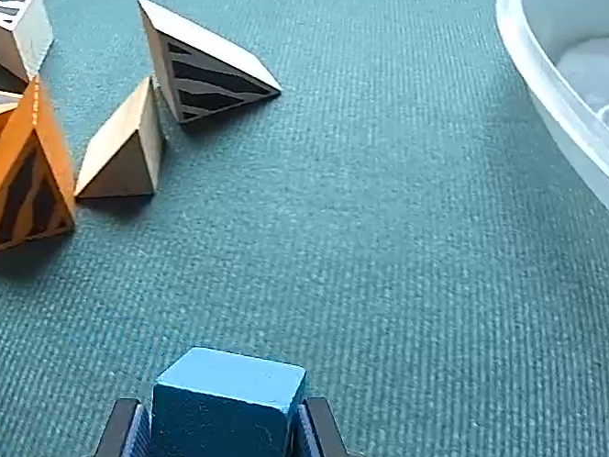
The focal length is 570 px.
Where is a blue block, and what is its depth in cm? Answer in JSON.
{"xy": [220, 410], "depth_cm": 11.7}
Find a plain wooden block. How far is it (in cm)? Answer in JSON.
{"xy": [123, 154], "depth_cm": 16.9}
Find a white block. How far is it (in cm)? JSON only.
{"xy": [11, 26], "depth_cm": 21.2}
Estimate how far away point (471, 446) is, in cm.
12.3
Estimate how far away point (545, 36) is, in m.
0.207
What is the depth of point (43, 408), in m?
0.140
